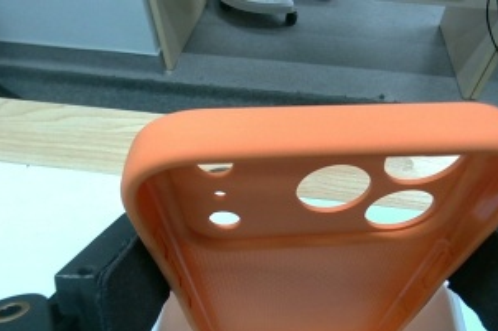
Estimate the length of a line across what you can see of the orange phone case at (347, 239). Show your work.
Real size ≈ 6.8 cm
Edges: (147, 245), (486, 236)
Size in the image = √((486 - 147)² + (245 - 236)²) = 339 px
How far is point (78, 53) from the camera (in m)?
1.393
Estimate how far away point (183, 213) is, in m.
0.074
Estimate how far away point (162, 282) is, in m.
0.086
